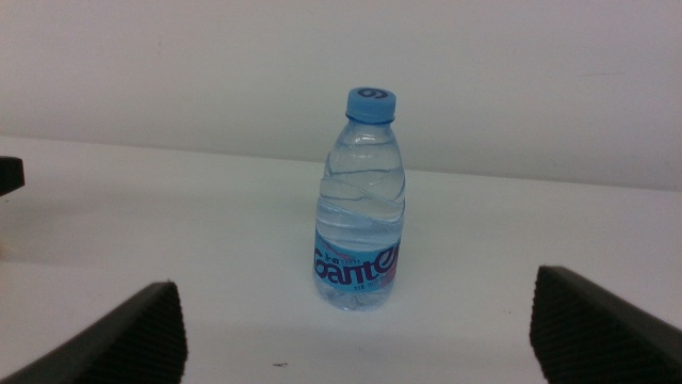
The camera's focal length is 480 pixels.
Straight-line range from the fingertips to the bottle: 21 centimetres.
